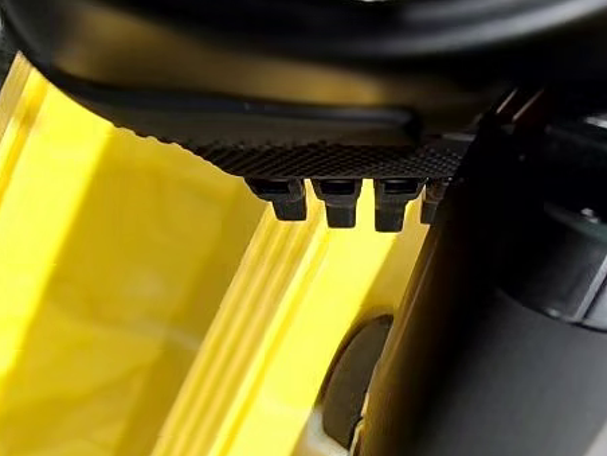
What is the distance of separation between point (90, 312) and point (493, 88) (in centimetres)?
61.6

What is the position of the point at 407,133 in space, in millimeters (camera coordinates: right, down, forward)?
(17, -15, 64)

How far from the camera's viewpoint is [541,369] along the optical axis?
0.194 feet

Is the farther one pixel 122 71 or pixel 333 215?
pixel 333 215

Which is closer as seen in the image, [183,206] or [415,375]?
[415,375]

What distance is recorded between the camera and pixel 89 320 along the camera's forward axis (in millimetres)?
576

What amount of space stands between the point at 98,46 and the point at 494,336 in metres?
0.069

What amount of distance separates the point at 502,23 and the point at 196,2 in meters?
0.036

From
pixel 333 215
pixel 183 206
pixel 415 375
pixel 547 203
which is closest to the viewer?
pixel 547 203

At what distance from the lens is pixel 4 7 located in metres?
0.059

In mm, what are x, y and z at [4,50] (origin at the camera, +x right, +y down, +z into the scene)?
(-400, -238, 643)

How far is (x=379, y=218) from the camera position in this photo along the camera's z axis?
16.2cm

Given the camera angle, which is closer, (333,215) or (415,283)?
(415,283)

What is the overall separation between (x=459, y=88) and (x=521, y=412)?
53 mm

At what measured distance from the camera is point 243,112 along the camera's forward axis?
6.6 centimetres

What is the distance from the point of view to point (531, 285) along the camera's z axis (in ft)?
0.182

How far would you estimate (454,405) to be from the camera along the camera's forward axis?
0.069 meters

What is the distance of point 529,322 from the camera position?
2.27 inches

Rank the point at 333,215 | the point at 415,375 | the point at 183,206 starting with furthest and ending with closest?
the point at 183,206 > the point at 333,215 > the point at 415,375

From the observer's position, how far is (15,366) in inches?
21.63

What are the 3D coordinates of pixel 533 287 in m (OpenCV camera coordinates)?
(0.034, 0.009, 0.056)

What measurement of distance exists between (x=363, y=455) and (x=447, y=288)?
0.052m

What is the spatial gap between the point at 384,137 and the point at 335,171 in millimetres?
26
